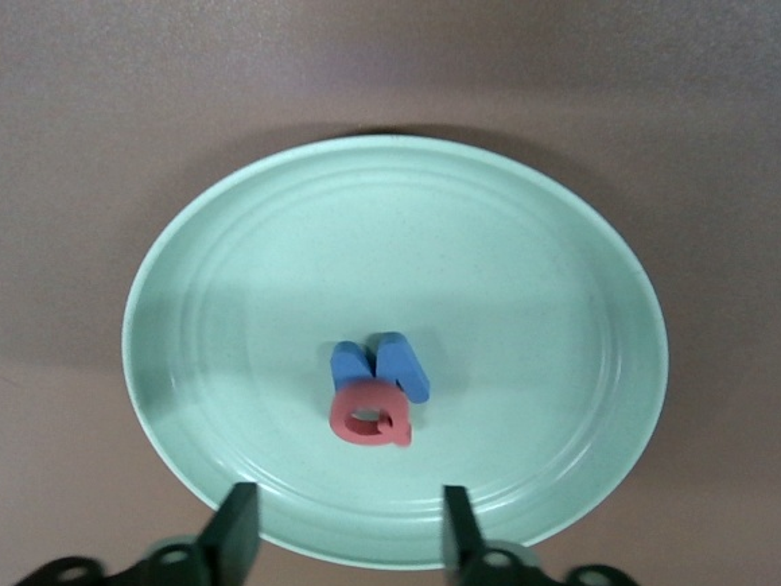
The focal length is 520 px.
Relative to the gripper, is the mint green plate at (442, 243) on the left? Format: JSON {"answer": false}
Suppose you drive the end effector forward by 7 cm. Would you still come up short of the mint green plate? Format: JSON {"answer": false}
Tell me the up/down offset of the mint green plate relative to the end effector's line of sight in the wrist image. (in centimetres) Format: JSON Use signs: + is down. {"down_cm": -9.0}
